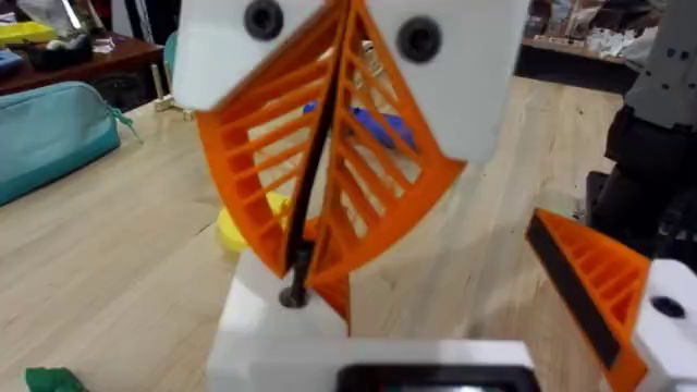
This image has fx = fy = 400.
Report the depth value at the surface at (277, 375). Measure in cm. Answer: I'd estimate 10.9 cm.
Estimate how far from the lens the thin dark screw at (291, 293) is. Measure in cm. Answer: The camera is 15.5 cm from the thin dark screw at (291, 293).
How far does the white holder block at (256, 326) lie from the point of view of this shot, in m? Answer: Somewhere near 0.129 m.
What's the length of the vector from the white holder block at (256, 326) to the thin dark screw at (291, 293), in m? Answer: It's about 0.028 m.
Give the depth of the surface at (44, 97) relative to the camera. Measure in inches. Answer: Roughly 18.9 in.
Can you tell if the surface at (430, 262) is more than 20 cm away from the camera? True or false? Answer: True.
